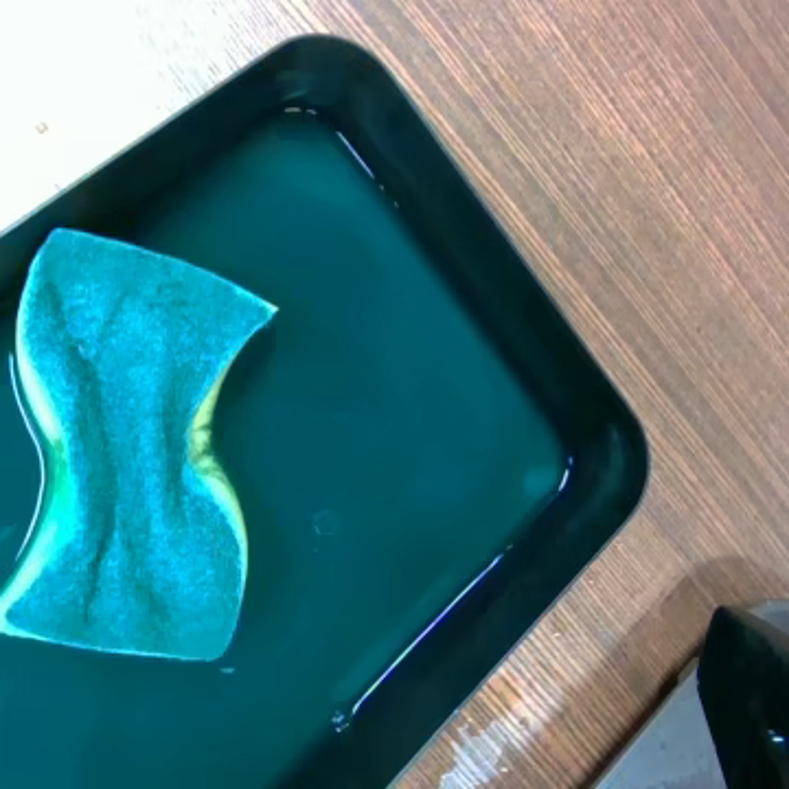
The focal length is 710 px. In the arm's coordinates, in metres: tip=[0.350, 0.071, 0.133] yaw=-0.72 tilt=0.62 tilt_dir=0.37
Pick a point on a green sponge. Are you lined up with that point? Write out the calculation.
Green sponge: at (134, 325)
Spot straight below the gripper: (217, 546)
Gap right in the image ~ -0.024 m
Gap up in the image ~ 0.061 m
Image right, in the arm's axes = (cos(yaw), sin(yaw)) = (cos(-0.72), sin(-0.72)) = (0.752, -0.659)
Image up, in the arm's axes = (-sin(yaw), cos(yaw)) = (0.659, 0.752)
Move = gap right * image right + gap up * image up = -0.024 * (0.752, -0.659) + 0.061 * (0.659, 0.752) = (0.022, 0.062) m
Goal = tip + move = (0.350, 0.071) + (0.022, 0.062) = (0.372, 0.133) m
Length of the move = sqrt(0.022**2 + 0.062**2) = 0.066 m
Lined up (within 0.02 m)? 0.066 >= 0.02, so no
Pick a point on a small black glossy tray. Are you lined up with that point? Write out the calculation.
Small black glossy tray: at (430, 439)
Spot straight below the gripper: (217, 546)
Gap right in the image ~ 0.080 m
Gap up in the image ~ 0.033 m
Image right, in the arm's axes = (cos(yaw), sin(yaw)) = (cos(-0.72), sin(-0.72)) = (0.752, -0.659)
Image up, in the arm's axes = (-sin(yaw), cos(yaw)) = (0.659, 0.752)
Move = gap right * image right + gap up * image up = 0.080 * (0.752, -0.659) + 0.033 * (0.659, 0.752) = (0.082, -0.028) m
Goal = tip + move = (0.350, 0.071) + (0.082, -0.028) = (0.432, 0.043) m
Length of the move = sqrt(0.082**2 + (-0.028)**2) = 0.087 m
Lined up (within 0.02 m)? 0.087 >= 0.02, so no
